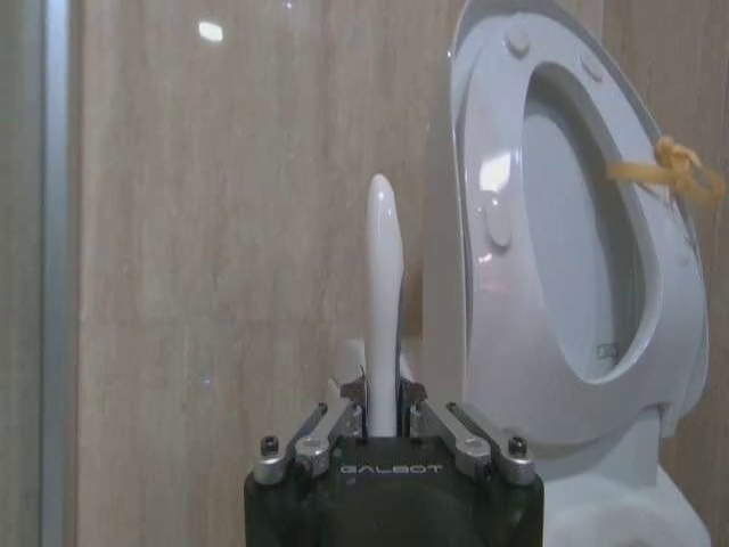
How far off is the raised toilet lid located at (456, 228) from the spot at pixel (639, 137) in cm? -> Around 33.8 centimetres, point to point.
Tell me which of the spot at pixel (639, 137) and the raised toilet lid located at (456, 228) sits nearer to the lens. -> Going with the raised toilet lid located at (456, 228).
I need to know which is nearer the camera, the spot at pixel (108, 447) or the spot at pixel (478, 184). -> the spot at pixel (478, 184)
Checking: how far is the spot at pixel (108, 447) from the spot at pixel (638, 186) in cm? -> ~71.8 centimetres
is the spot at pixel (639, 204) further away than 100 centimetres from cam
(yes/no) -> no
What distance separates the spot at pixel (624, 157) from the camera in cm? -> Around 47.6 centimetres.
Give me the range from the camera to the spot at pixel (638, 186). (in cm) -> Roughly 47.0 centimetres from the viewpoint.
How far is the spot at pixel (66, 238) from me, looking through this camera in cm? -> About 43.7 centimetres from the camera.
